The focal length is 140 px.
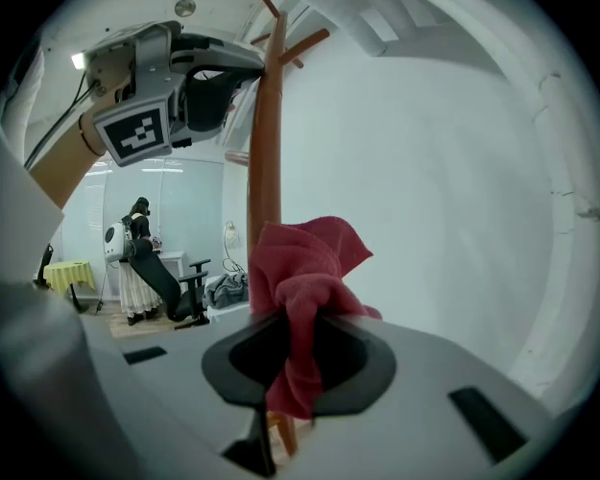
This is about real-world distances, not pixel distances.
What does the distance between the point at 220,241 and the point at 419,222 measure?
2519mm

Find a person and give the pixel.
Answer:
[139,227]

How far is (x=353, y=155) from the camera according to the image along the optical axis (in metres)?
0.591

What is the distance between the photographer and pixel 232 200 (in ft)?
7.240

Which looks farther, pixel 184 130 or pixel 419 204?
pixel 419 204

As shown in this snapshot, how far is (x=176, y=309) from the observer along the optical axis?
919 mm

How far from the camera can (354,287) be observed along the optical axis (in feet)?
2.046

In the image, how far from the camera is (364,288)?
0.587m

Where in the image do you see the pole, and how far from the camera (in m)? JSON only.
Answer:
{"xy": [265, 156], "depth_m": 0.121}

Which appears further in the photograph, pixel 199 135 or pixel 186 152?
pixel 186 152

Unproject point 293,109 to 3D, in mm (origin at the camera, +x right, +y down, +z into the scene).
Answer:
(-58, -1079, 951)

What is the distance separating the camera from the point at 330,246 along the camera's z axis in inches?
4.64

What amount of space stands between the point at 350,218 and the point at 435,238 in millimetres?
350

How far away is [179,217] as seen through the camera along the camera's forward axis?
71.40 inches

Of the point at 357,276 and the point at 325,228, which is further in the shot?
the point at 357,276

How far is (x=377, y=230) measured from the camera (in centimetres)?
53.3

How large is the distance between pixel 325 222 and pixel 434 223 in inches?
18.96

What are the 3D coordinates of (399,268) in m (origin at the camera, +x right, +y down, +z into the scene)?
(0.367, 0.106, 0.466)

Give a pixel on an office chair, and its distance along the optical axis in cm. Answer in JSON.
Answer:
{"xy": [190, 281], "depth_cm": 89.5}

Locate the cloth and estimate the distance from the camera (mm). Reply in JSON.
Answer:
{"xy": [305, 262], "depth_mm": 108}
